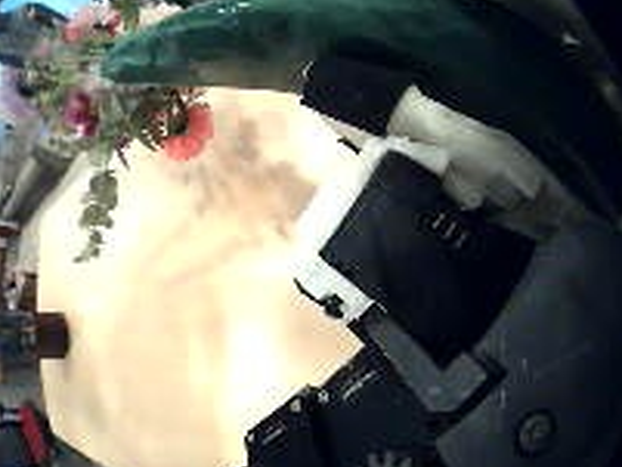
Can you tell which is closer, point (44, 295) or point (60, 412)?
point (60, 412)

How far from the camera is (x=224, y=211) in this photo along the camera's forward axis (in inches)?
11.86

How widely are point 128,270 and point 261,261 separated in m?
0.252

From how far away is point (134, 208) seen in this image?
341mm

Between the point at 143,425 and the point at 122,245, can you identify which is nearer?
the point at 143,425

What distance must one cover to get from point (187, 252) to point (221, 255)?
59mm

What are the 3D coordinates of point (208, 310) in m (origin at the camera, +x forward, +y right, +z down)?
(0.270, -0.127, 0.101)

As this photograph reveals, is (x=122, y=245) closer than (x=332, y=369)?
No

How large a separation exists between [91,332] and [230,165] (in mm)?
429

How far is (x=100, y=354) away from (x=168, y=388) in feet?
0.624

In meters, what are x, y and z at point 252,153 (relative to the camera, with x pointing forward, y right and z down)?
(0.317, -0.078, -0.115)

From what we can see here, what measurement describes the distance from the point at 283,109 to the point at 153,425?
1.744 ft

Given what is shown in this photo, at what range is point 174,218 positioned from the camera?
316 mm

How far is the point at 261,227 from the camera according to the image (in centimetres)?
28.6

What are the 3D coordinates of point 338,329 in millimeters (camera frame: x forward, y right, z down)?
(243, 33, 100)

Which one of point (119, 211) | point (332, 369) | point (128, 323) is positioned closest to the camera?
point (332, 369)

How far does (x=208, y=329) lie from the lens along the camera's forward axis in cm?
26.3

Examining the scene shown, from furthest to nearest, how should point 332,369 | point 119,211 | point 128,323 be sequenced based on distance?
point 119,211 → point 128,323 → point 332,369

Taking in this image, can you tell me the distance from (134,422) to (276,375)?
0.951 ft

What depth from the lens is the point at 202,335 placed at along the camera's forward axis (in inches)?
10.32

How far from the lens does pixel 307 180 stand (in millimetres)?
290

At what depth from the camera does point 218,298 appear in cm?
27.2

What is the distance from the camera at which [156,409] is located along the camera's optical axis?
240 mm
